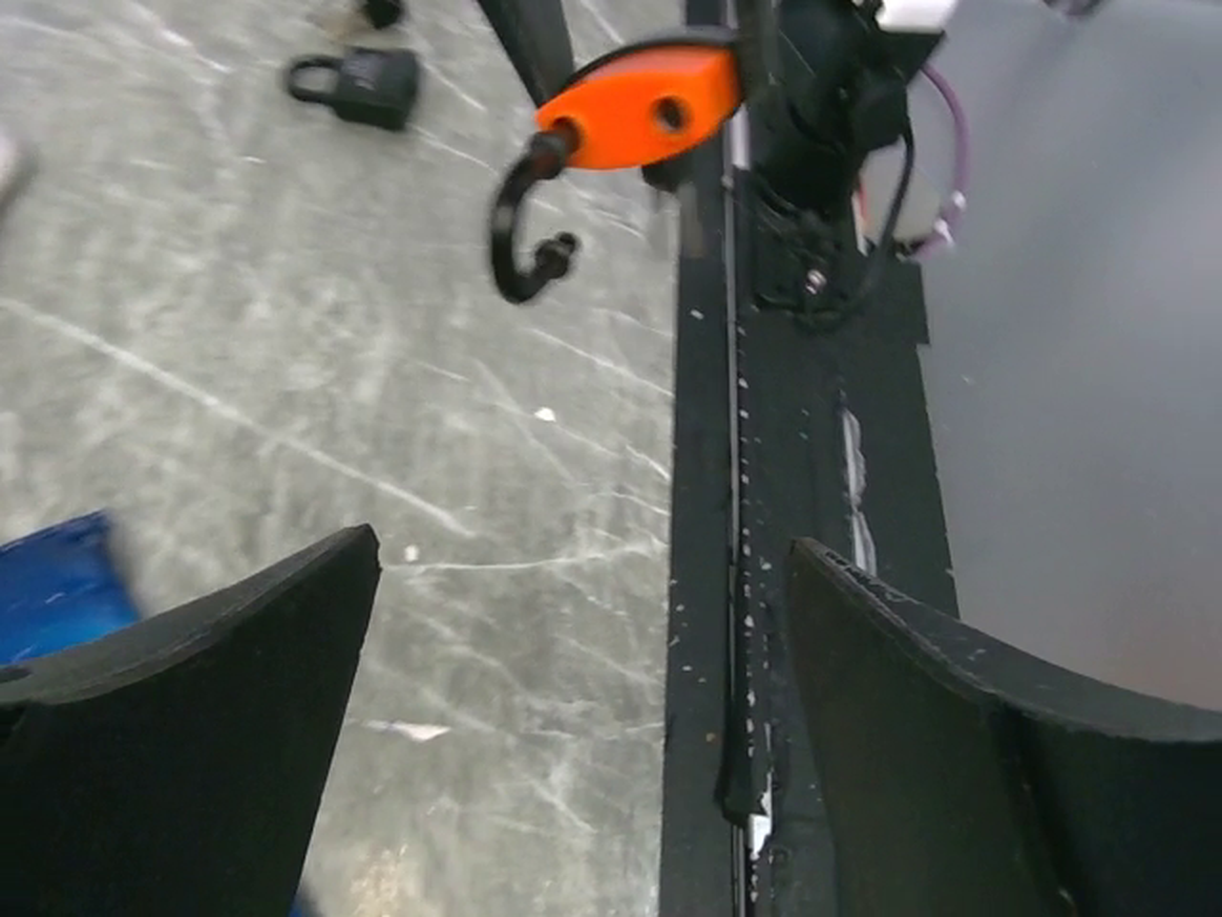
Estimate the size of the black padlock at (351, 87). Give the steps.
Physical size ≈ 9.3 cm
Edges: (284, 84), (416, 91)
Apparent size = √((416 − 284)² + (91 − 84)²) = 132 px
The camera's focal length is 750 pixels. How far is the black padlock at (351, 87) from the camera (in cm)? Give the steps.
Distance from the camera = focal length × physical size ÷ apparent size = 750 × 9.3 ÷ 132 = 52.8 cm
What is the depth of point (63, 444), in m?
0.39
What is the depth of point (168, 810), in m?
0.08
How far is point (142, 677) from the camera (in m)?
0.08
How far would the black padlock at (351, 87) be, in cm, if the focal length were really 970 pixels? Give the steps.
Distance from the camera = focal length × physical size ÷ apparent size = 970 × 9.3 ÷ 132 = 68.3 cm
